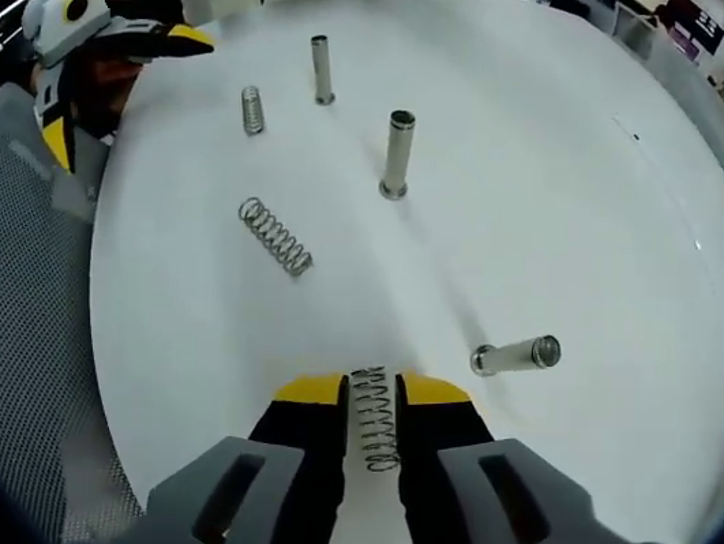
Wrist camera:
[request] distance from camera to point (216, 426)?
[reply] About 12.0 centimetres from the camera.
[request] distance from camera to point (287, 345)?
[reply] About 13.6 centimetres from the camera.
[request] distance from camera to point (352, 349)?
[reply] About 13.6 centimetres from the camera.
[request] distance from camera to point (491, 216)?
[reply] About 16.3 centimetres from the camera.
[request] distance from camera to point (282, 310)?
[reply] About 14.3 centimetres from the camera.
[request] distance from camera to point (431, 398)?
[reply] About 8.9 centimetres from the camera.
